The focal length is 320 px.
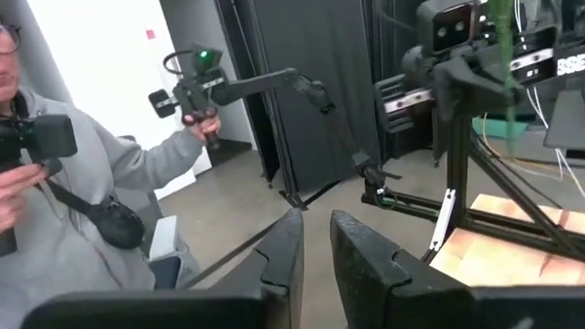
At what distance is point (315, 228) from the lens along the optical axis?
2298 millimetres

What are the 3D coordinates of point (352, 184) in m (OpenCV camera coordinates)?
(0.541, 0.180, 2.833)

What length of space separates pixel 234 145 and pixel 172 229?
2.953m

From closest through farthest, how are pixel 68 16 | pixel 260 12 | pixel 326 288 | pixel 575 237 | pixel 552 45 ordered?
pixel 552 45 → pixel 575 237 → pixel 326 288 → pixel 260 12 → pixel 68 16

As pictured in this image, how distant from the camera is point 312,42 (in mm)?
2321

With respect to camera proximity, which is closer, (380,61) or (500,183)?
(500,183)

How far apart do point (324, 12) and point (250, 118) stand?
103.0 cm

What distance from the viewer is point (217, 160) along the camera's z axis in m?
3.892

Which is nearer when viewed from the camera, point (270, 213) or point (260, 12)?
point (260, 12)

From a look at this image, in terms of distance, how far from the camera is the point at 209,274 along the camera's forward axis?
2.032 metres

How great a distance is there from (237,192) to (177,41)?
1.752 metres

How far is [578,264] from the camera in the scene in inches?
24.63

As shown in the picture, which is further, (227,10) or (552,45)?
(227,10)

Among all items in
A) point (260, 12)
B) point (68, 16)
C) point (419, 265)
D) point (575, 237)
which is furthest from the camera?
point (68, 16)

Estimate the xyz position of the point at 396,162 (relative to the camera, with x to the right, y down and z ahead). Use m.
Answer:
(0.969, -0.021, 2.938)

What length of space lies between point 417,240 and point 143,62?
2.710 m

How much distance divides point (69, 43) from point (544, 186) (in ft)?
12.470

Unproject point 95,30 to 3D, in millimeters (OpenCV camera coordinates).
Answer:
(-1603, -1090, 2542)

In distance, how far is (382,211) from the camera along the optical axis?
7.709 feet

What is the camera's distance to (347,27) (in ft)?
7.765

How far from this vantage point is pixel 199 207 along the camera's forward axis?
2.915 metres

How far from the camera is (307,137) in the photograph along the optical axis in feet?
8.463

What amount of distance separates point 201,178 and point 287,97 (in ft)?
5.382
